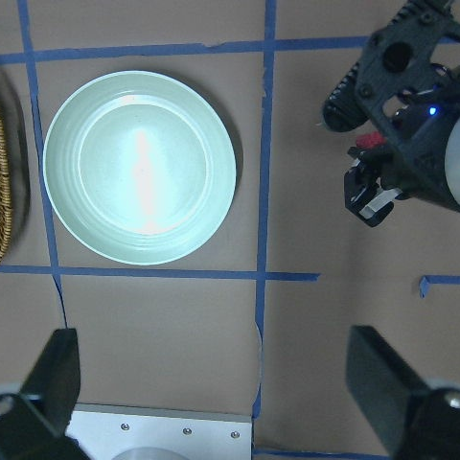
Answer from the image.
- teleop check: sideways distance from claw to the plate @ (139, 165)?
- Left by 6.1cm
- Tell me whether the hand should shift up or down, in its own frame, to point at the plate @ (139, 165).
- Up
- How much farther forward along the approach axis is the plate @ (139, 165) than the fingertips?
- 32.3cm
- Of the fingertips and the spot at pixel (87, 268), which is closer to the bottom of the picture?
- The fingertips
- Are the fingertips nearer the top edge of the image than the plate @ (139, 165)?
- No
